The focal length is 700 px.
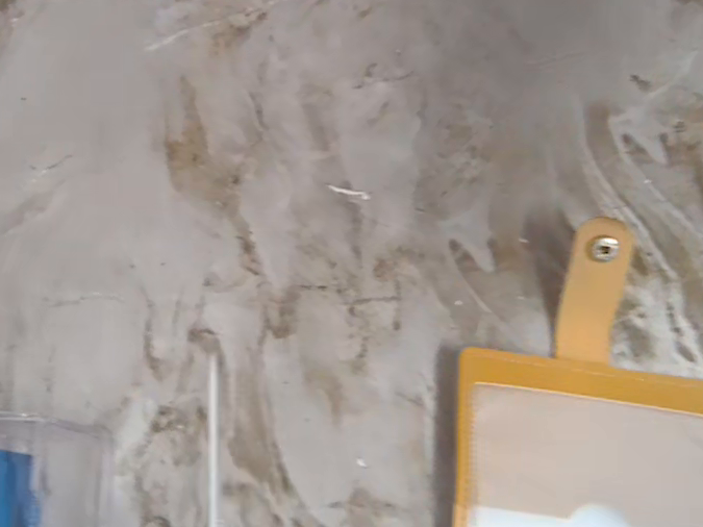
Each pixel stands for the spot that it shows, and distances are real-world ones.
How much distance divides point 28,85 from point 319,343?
17.8 cm

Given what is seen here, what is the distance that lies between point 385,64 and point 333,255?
3.74 inches

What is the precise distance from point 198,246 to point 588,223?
0.158 m

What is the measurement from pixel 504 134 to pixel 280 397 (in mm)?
153

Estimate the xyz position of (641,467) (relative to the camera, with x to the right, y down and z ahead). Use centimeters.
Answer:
(10.5, 7.3, 29.3)

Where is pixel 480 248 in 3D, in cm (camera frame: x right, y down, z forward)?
(5.1, -0.5, 32.1)

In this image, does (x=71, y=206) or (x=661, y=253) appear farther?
(x=661, y=253)

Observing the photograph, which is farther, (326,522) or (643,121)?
(643,121)

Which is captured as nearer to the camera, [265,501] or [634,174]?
[265,501]

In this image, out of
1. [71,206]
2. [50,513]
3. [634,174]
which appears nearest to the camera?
[50,513]

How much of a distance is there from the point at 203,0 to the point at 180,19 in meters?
0.015

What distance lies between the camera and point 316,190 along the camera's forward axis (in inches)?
12.55

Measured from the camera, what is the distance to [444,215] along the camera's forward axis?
32.4 centimetres

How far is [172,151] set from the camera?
314 millimetres

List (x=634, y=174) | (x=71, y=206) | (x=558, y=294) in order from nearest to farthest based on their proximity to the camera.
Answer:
1. (x=71, y=206)
2. (x=558, y=294)
3. (x=634, y=174)

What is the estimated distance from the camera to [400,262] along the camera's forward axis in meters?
0.313

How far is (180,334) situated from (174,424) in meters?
0.035

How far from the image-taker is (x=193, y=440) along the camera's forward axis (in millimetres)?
274

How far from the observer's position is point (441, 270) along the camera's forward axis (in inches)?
12.42

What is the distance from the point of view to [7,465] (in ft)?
0.764

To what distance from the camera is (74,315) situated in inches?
11.12

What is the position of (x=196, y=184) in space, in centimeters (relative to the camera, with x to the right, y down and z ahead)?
(-7.2, -3.2, 31.1)

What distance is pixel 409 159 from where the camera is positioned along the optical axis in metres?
0.331
